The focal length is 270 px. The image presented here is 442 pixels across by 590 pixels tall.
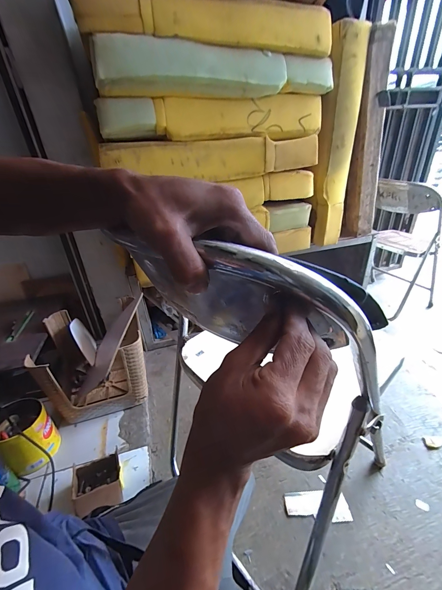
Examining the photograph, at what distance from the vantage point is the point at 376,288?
5.952ft

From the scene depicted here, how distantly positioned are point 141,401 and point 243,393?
91.2 cm

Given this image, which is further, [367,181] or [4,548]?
[367,181]

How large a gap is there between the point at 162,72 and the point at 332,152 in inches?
25.91

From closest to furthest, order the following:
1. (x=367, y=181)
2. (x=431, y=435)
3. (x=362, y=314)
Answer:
1. (x=362, y=314)
2. (x=431, y=435)
3. (x=367, y=181)

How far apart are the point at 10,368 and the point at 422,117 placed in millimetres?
2380

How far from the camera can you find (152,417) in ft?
3.122

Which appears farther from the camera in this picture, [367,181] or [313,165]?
[367,181]

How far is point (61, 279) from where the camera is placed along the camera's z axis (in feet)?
3.846

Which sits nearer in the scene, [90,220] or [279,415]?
[279,415]

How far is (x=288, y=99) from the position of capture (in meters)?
0.926

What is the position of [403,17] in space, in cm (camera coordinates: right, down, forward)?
(98.3, -149.0, 145.3)

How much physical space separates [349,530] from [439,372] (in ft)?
2.300

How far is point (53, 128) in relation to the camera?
3.080ft

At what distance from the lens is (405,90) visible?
4.890 ft

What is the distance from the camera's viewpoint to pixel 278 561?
58.9 cm

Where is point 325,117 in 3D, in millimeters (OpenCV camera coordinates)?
(384, -646, 982)

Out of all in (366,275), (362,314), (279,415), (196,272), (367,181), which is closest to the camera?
(279,415)

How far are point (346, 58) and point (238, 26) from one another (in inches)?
15.73

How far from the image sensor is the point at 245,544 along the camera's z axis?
61.8 cm

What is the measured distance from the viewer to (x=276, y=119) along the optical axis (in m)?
0.928

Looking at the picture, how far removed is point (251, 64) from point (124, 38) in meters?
0.389

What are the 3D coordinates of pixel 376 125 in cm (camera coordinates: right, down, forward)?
(60.6, -65.5, 104.1)
